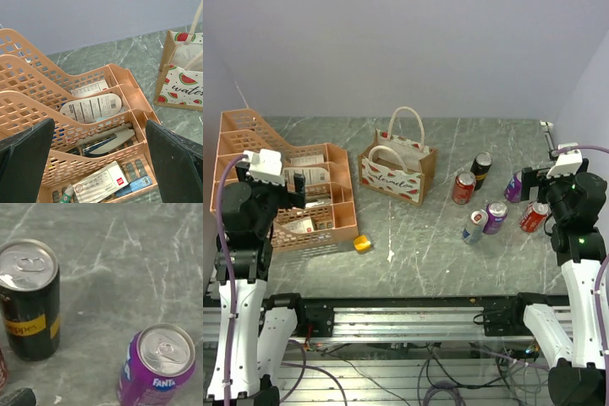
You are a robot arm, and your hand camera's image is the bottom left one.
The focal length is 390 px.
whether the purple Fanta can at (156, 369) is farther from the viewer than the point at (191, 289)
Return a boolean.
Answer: False
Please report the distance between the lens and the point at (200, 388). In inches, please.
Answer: 17.5 inches.
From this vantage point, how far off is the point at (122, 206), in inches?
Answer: 23.5 inches.
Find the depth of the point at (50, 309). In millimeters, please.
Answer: 366 millimeters.
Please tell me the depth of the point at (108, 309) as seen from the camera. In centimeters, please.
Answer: 49.7 centimeters.
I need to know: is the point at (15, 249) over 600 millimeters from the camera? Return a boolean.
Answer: False
